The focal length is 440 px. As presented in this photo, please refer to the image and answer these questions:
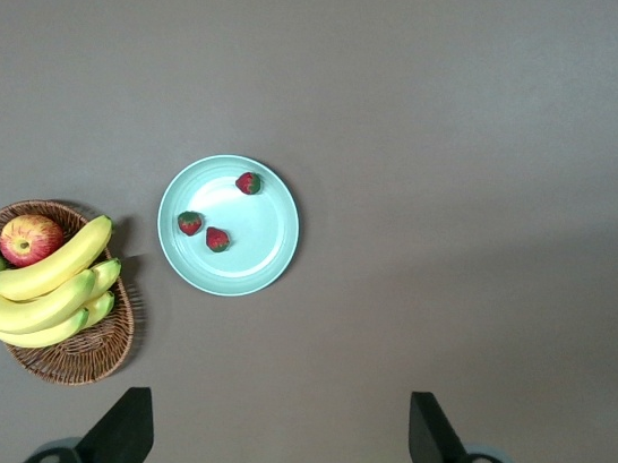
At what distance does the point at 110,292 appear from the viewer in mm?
616

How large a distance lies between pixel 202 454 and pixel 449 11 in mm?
752

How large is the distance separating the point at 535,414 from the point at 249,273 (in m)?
0.495

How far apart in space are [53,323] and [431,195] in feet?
1.778

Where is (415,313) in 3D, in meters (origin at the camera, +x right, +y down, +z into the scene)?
(0.160, 0.122, 0.650)

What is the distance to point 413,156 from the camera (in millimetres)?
623

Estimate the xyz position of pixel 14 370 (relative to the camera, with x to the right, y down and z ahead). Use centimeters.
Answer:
(-46.4, 21.9, 67.5)

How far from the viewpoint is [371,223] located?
25.01 inches

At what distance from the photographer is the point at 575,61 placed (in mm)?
604

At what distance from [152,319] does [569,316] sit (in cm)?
62.9

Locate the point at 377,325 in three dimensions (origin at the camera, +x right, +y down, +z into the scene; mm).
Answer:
(103, 141, 653)

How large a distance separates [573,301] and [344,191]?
0.378 metres

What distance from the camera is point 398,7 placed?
1.970 ft

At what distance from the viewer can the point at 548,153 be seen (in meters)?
0.619

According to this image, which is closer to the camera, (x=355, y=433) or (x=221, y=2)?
(x=221, y=2)

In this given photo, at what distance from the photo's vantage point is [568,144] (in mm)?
617

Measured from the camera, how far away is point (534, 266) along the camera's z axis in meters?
0.638

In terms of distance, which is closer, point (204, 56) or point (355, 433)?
point (204, 56)

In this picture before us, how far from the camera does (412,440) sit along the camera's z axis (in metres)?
0.142

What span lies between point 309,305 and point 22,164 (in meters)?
0.465
